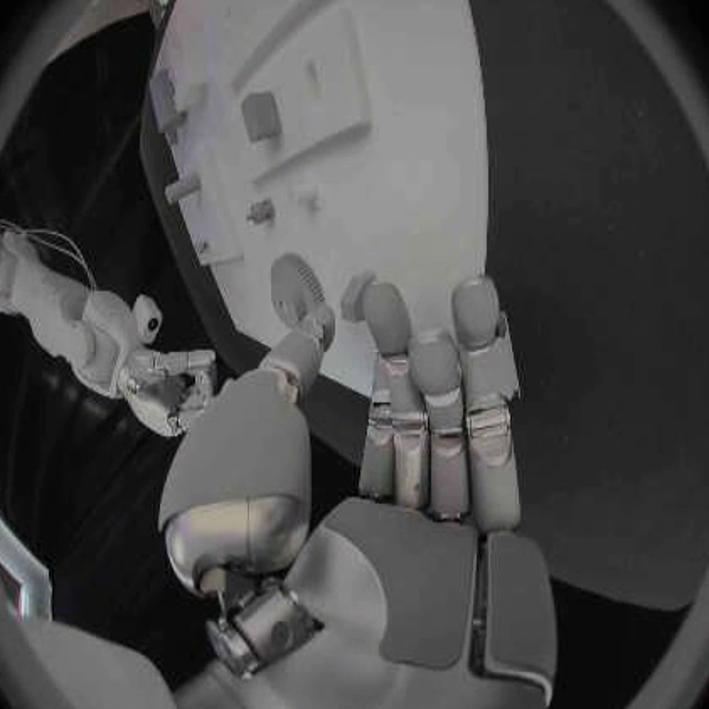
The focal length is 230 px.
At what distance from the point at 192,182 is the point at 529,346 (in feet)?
0.998

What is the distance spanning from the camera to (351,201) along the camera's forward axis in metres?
0.120

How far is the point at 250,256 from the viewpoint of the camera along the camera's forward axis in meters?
0.219

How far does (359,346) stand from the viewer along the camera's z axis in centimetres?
17.9

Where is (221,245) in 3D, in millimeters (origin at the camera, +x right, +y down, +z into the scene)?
(-153, -103, 228)

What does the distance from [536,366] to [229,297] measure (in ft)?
1.225

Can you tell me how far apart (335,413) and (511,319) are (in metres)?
0.227

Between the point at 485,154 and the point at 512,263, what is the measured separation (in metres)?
0.041

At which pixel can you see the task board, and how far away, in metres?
[405,186], 0.098 metres

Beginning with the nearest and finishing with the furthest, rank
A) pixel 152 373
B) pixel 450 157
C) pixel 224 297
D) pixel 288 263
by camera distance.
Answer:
pixel 450 157 < pixel 288 263 < pixel 152 373 < pixel 224 297

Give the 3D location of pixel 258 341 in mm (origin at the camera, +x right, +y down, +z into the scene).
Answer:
(-153, -19, 347)

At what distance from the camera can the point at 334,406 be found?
0.279m

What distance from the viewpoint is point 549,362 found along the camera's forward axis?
0.094 metres

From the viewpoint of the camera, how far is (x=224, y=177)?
0.167m

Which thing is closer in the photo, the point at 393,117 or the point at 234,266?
the point at 393,117

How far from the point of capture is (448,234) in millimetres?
98

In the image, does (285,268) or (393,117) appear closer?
(393,117)

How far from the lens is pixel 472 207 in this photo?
0.085m
